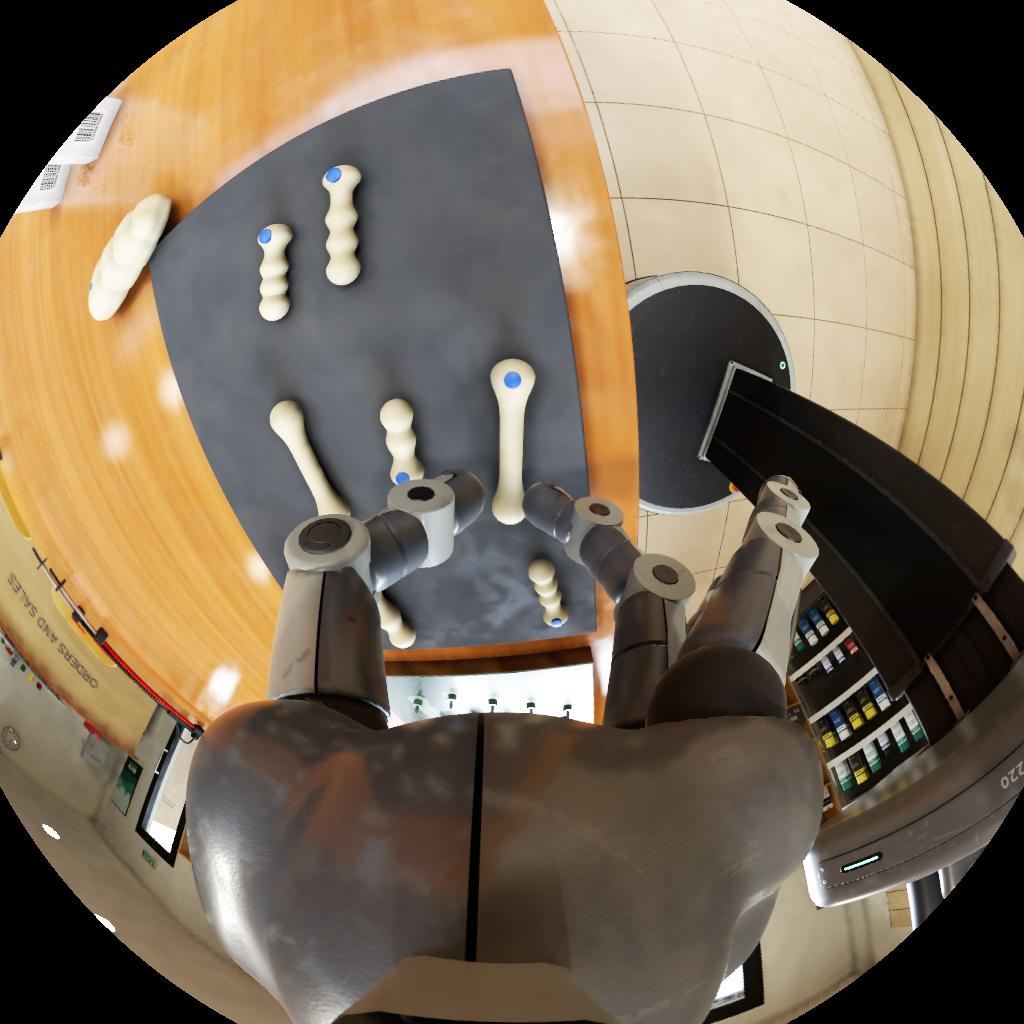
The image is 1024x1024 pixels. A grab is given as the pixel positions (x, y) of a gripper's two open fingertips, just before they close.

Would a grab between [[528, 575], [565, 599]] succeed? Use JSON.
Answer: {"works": false, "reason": "too_narrow"}

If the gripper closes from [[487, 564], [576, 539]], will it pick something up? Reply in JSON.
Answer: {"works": false, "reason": "slips"}

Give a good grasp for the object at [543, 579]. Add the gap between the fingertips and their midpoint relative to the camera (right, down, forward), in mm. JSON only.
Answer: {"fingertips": [[521, 593], [573, 582]], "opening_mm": 38, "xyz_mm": [25, 54, 246]}

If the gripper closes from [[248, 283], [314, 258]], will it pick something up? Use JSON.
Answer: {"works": true}

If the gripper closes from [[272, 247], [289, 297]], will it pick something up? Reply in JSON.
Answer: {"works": false, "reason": "too_narrow"}

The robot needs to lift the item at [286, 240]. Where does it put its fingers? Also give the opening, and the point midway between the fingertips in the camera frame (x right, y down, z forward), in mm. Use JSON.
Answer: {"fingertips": [[257, 277], [305, 266]], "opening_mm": 35, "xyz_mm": [-126, -130, 128]}

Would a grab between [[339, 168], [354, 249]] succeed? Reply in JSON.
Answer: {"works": false, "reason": "finger_hits_object"}

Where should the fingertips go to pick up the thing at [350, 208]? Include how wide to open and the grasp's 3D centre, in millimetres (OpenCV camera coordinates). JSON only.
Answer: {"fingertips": [[316, 234], [380, 218]], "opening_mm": 37, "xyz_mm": [-83, -143, 120]}

